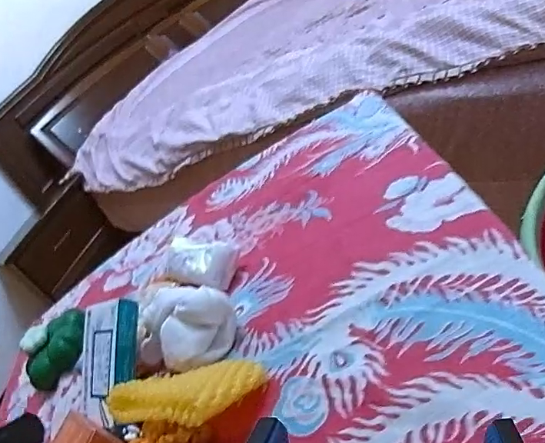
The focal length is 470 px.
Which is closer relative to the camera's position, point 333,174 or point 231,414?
point 231,414

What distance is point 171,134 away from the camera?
4.367 feet

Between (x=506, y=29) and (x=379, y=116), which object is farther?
(x=506, y=29)

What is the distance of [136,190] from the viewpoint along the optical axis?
1.51 m

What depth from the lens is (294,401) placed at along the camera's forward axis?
232 mm

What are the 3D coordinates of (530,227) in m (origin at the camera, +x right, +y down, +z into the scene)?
(0.152, 0.000, 0.254)

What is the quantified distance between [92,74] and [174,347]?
2148 mm

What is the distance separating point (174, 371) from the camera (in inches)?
11.48

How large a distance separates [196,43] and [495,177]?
1.83 meters

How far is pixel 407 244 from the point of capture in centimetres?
27.3

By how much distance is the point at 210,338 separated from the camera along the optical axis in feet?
0.96

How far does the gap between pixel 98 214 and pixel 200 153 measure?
0.84 meters

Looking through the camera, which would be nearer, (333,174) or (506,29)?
(333,174)

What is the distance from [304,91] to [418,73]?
27.0 cm

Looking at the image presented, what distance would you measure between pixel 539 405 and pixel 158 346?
256 mm

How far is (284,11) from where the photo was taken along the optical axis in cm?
203.4

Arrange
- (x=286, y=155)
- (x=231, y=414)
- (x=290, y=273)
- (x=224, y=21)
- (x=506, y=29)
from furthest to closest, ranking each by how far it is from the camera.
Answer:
(x=224, y=21)
(x=506, y=29)
(x=286, y=155)
(x=290, y=273)
(x=231, y=414)

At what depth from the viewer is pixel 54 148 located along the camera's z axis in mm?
1906

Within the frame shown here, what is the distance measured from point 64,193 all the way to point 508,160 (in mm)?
1591

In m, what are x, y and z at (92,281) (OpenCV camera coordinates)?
(-0.231, 0.065, 0.573)

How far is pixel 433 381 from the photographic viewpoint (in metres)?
0.19

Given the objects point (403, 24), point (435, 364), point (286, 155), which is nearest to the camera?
point (435, 364)

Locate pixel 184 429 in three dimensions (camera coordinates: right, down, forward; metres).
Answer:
(-0.048, 0.101, 0.222)
